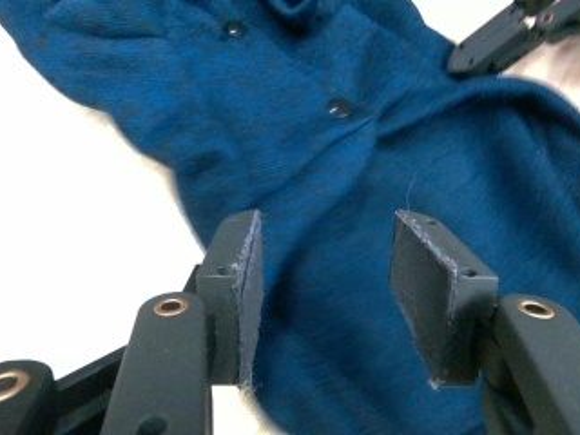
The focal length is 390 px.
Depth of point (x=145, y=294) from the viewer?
Estimated at 170 mm.

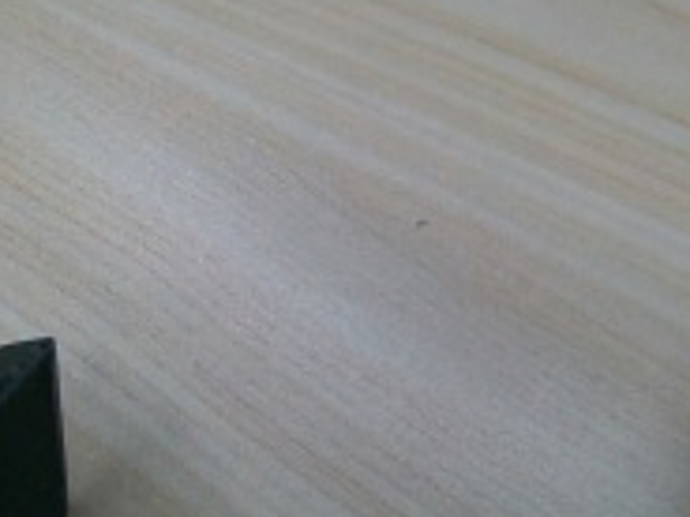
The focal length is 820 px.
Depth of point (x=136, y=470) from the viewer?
Estimated at 102 mm.

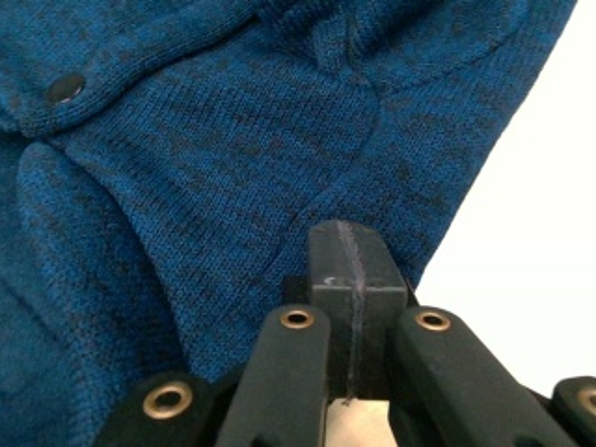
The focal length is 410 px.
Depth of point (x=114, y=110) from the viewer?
Estimated at 125 mm.

